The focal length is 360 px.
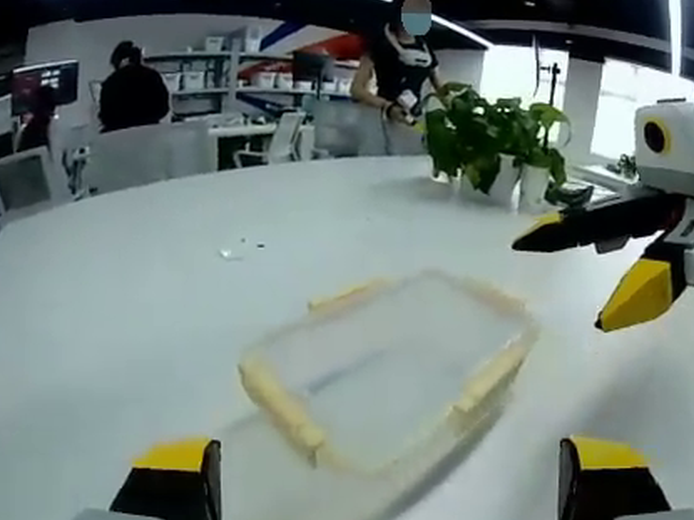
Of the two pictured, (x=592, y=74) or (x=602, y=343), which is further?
(x=592, y=74)

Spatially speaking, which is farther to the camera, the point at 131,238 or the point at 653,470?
the point at 131,238

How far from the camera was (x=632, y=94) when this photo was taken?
3706 mm

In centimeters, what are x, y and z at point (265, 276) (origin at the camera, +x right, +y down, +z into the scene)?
(-9.6, 1.9, 40.5)

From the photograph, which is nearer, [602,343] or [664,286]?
[664,286]

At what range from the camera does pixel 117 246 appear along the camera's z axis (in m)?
0.472

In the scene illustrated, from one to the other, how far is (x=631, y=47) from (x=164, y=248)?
6.406 m

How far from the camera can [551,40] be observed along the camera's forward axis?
4.378 meters

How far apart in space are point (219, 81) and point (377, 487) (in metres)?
5.910

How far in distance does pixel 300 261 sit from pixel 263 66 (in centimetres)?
575.8

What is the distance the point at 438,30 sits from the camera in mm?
5269

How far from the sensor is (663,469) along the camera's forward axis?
143mm

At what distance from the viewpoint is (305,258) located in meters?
0.454

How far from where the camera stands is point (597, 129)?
4.263 metres

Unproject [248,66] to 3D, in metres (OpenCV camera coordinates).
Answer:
(-1.702, -3.096, 4.962)

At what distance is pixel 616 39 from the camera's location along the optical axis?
339.5 cm

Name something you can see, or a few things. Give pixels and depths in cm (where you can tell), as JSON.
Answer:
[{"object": "potted plant", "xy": [494, 141], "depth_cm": 68.8}, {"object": "clear plastic container", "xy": [385, 367]}, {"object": "round white table", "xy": [82, 310]}]

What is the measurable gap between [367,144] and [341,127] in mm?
466
